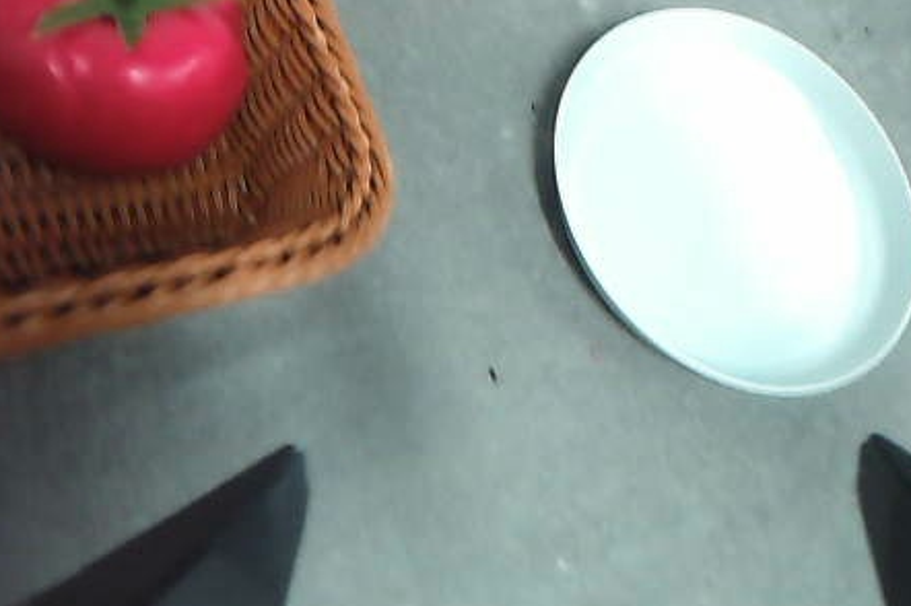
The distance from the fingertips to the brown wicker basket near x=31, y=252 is 25.3 centimetres.
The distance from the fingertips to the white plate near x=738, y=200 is 31.9 centimetres.
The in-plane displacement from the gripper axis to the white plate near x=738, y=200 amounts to 6.9 centimetres to the right and 6.2 centimetres down.
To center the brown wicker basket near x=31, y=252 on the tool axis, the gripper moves 17.8 centimetres to the left and 3.7 centimetres down.
